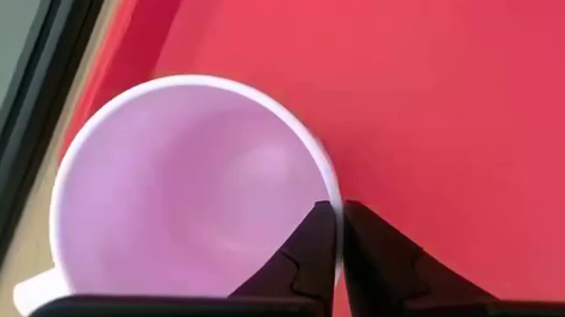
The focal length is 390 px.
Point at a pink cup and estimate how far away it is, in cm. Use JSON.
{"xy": [194, 176], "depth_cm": 14.6}
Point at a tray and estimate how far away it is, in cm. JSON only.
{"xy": [459, 53], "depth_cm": 18.8}
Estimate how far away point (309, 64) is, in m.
0.200
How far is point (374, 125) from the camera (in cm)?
19.4
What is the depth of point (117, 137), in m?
0.119
